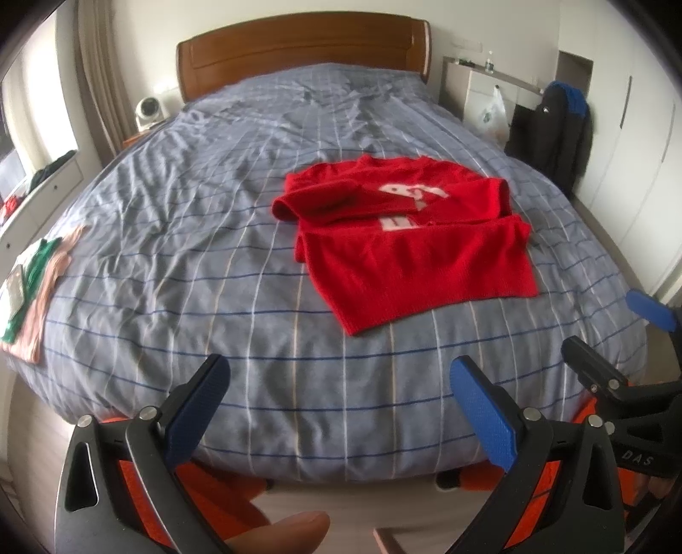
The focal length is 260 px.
**the camera and the point at 299,420 less than 0.1m apart?**
no

**Compute the norm of the vector from the point at 544,398 to the point at 299,420. Round it.**
0.29m

**what is distance between the point at 420,337 and the point at 503,90
Round it.**
1.85m

**the point at 420,337 vs the point at 309,99, which is further away**
the point at 309,99

**the point at 269,113 vs the point at 248,256, which is further away**
the point at 269,113

**What depth would a depth sensor at the camera report for the point at 503,90? Round it.**
1.11m

**Report the depth value at the point at 544,398. Round it.**
0.23m

**Compute the norm of the vector from the point at 309,99 to the point at 269,113. Round it.**
0.27m

